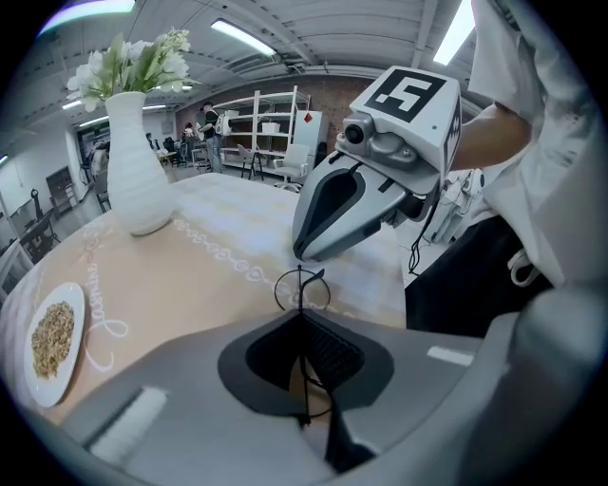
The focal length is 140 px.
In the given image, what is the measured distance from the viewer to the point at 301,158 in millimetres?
2429

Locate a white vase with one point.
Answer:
(133, 171)

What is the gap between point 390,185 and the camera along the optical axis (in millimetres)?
97

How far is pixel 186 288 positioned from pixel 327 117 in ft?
11.98

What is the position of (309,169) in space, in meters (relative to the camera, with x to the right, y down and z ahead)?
(0.220, -1.392, 2.690)

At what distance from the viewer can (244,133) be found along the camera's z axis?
2.98 m

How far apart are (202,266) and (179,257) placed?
38 millimetres

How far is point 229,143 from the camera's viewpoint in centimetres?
343.8

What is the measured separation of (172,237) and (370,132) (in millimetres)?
265

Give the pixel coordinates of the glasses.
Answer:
(301, 288)

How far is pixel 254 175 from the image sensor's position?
3144mm

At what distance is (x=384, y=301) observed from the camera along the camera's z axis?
0.14m

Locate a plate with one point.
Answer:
(54, 341)

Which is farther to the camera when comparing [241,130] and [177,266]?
[241,130]

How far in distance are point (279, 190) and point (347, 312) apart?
315 mm

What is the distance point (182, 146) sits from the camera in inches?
128.80

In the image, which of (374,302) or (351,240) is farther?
(374,302)

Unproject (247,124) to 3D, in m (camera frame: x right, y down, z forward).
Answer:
(-1.320, -2.973, 3.019)

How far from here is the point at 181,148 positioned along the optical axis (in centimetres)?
329.9
